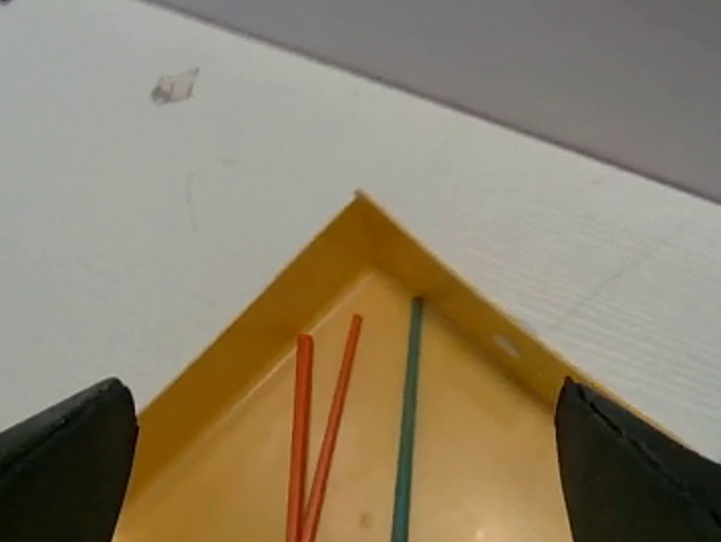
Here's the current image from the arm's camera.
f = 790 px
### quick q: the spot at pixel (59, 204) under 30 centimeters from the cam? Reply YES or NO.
NO

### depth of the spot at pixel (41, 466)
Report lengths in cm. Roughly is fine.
approximately 11 centimeters

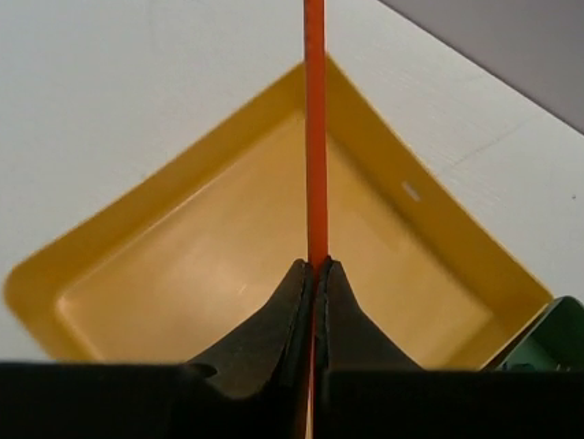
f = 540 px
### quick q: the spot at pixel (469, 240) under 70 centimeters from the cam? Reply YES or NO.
YES

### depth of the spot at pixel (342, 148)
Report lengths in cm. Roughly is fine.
approximately 34 centimeters

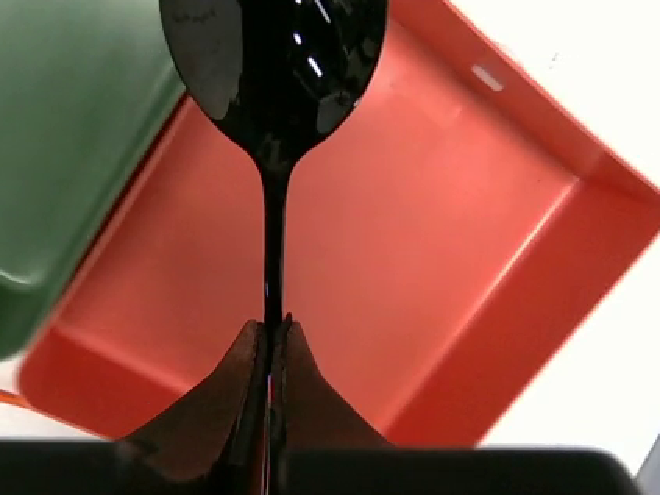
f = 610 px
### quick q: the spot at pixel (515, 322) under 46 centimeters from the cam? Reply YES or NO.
YES

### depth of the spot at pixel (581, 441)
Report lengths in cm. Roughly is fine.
approximately 37 centimeters

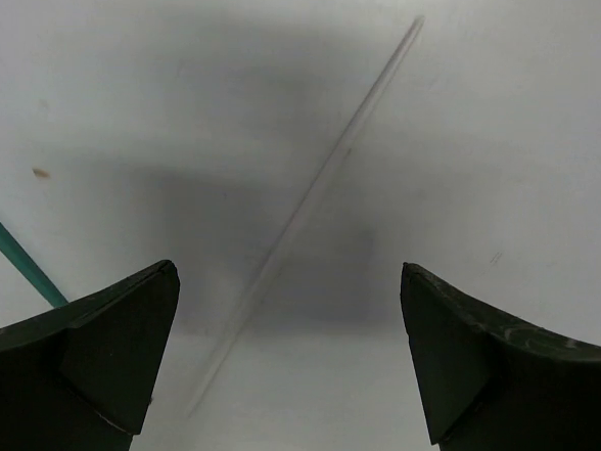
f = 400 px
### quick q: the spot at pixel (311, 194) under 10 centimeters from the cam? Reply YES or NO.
NO

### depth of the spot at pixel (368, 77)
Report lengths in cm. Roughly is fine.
approximately 14 centimeters

